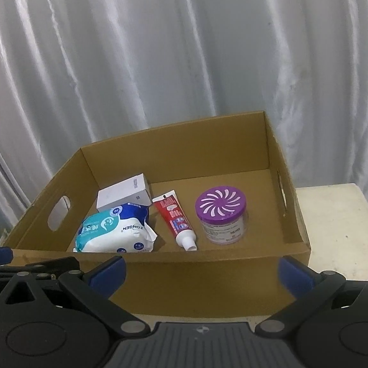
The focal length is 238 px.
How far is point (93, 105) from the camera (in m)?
0.490
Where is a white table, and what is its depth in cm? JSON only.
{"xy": [342, 225], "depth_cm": 26.8}
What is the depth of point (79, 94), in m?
0.467
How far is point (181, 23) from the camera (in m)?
0.371
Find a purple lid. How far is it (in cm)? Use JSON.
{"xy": [222, 214], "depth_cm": 25.2}
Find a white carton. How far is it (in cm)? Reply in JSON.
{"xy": [123, 193], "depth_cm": 36.9}
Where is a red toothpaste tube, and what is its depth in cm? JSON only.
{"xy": [176, 219], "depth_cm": 29.6}
